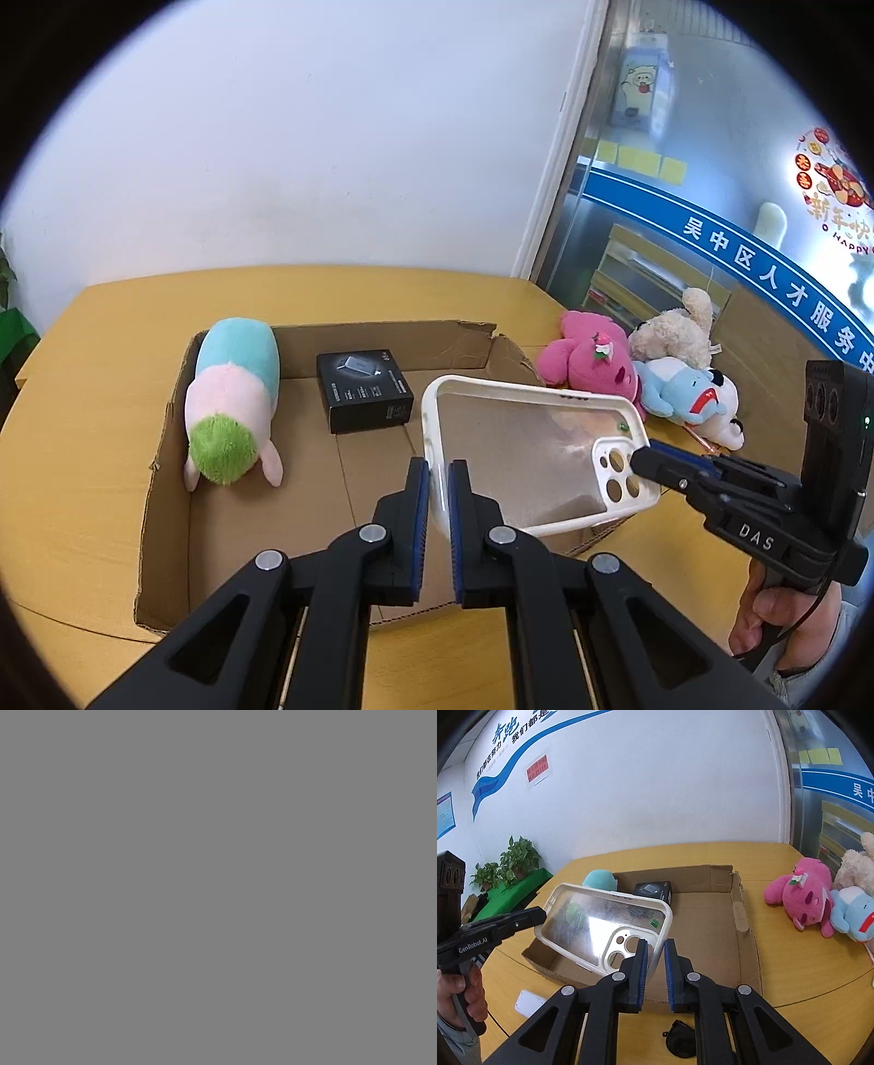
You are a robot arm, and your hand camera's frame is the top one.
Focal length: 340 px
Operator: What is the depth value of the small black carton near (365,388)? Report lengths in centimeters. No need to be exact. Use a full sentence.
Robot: Looking through the camera, the small black carton near (365,388) is about 38 centimeters away.
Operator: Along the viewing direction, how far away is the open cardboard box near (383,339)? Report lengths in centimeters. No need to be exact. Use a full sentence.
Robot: The open cardboard box near (383,339) has a depth from the camera of 46 centimeters.
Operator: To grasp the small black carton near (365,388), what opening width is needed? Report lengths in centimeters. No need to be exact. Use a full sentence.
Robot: A grasp on the small black carton near (365,388) requires a jaw opening of about 10 centimeters.
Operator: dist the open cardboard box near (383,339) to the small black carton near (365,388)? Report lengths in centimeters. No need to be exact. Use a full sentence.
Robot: The actual distance between the open cardboard box near (383,339) and the small black carton near (365,388) is close to 10 centimeters.
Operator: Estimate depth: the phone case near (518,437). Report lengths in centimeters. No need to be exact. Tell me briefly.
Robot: The depth of the phone case near (518,437) is 17 centimeters.
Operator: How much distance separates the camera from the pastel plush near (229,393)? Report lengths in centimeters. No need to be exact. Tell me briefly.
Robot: The depth of the pastel plush near (229,393) is 25 centimeters.
